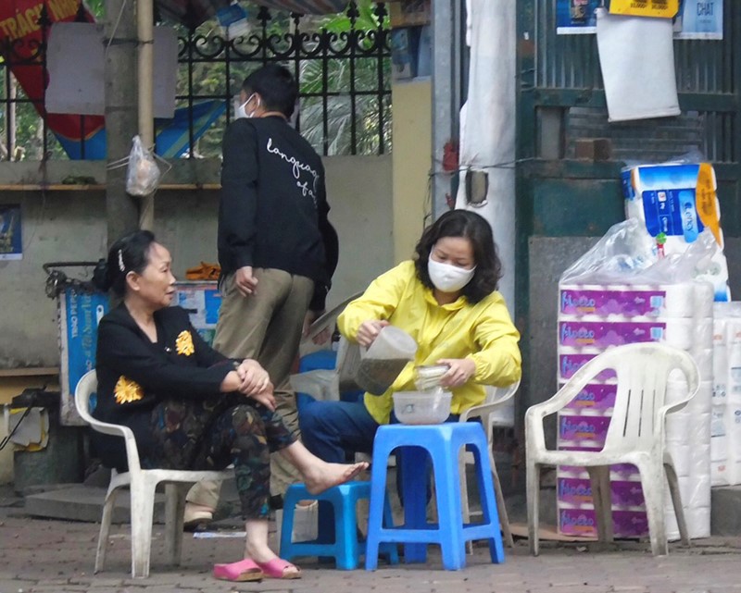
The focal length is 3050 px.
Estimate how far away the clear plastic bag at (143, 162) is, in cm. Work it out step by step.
Edge pixels: (137, 135), (131, 196)
Real size ≈ 27.8 cm
Size in pixels = √((137 - 131)² + (196 - 135)²) = 61 px
Depth = focal length × real size / size in pixels = 3050 × 27.8 / 61 = 1390.0 cm
